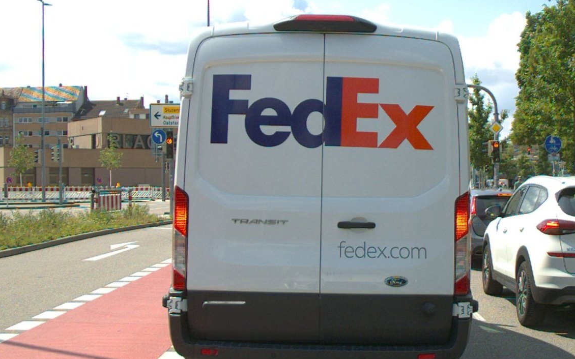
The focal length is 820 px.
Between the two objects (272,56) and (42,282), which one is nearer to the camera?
(272,56)

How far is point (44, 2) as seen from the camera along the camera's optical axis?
5318cm

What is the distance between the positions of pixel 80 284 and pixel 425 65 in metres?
8.44

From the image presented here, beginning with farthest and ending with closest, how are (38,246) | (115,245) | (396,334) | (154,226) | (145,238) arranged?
(154,226), (145,238), (115,245), (38,246), (396,334)

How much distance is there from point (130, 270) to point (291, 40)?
32.5 ft

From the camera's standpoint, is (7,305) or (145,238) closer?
(7,305)

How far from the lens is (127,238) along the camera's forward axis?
71.3 ft

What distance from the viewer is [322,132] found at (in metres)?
5.21

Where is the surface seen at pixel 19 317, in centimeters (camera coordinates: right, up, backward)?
(-299, -147, -941)

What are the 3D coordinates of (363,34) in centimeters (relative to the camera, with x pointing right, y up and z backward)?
(48, 88, -523)

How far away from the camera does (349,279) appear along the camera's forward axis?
16.6ft

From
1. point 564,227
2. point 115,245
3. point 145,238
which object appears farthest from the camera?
point 145,238

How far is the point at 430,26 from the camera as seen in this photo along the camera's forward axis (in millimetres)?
5269

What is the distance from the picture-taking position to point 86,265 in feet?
49.7

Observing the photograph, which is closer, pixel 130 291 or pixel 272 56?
pixel 272 56

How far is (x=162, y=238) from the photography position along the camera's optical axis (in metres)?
22.2

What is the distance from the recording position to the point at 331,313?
5.06m

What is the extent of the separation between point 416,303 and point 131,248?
14349 millimetres

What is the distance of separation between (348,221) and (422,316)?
723mm

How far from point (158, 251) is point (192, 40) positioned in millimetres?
13369

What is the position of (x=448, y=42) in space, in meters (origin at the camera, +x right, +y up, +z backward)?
(1.04, 0.85, -5.29)

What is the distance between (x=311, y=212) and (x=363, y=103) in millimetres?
733

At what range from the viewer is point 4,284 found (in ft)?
40.3
